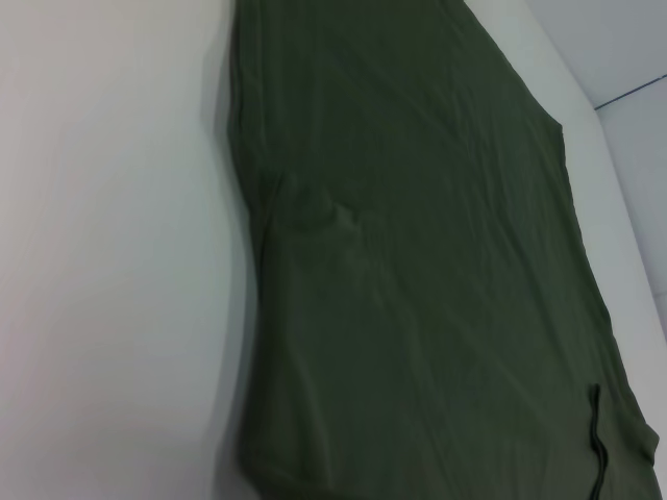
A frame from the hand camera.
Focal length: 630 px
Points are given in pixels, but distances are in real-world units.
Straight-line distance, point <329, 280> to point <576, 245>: 450 mm.
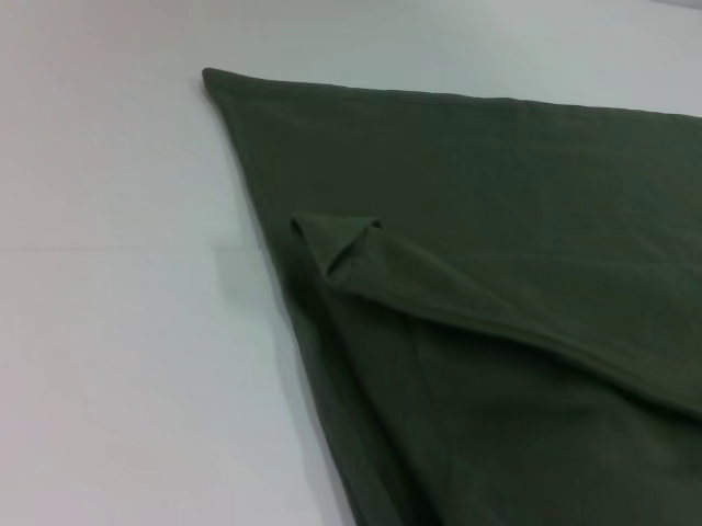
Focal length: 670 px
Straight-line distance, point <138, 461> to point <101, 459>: 11 mm.
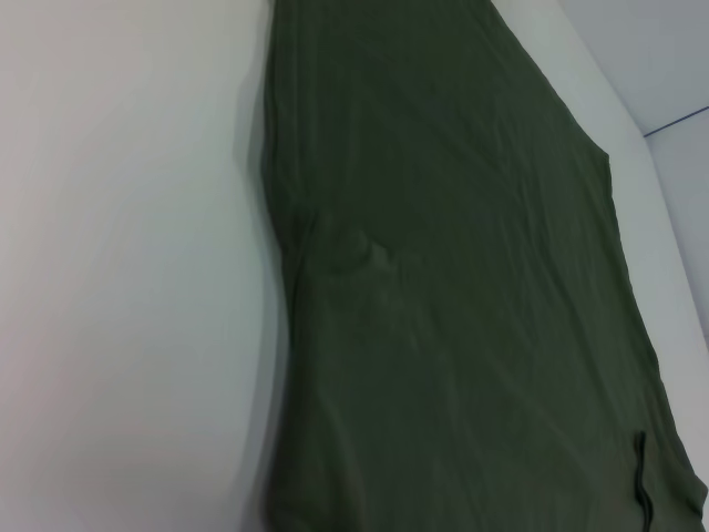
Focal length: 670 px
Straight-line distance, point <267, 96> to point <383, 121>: 98 mm.
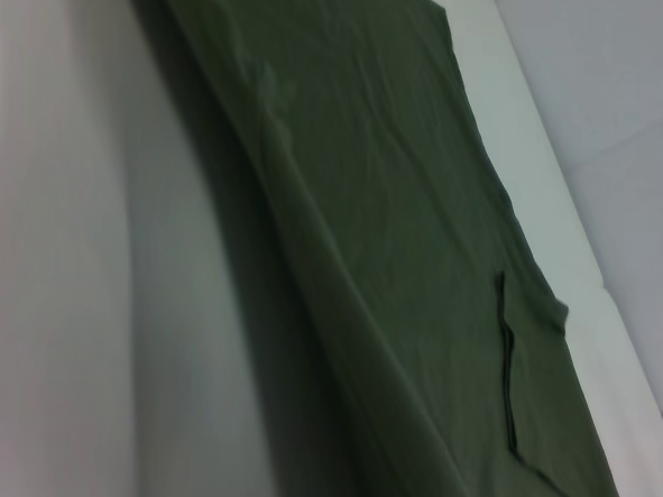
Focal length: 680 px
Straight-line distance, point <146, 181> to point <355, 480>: 162 mm.
